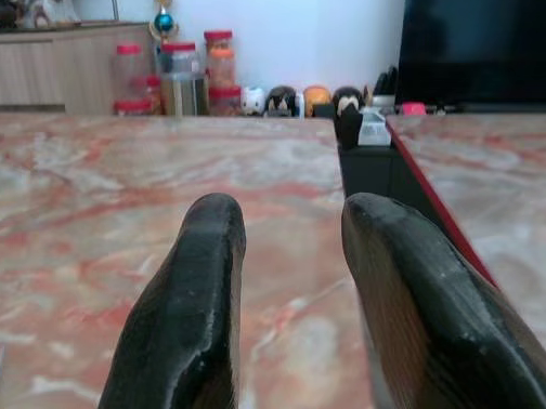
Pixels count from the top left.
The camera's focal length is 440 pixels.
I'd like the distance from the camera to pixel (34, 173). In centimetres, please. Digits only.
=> 57.5
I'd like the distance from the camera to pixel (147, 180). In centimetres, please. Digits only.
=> 55.0
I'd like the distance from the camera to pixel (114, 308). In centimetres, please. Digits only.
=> 31.5
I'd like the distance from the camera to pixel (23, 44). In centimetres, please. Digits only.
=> 98.9
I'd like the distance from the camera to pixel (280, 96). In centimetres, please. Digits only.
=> 147.9
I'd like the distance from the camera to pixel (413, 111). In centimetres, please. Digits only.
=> 128.4
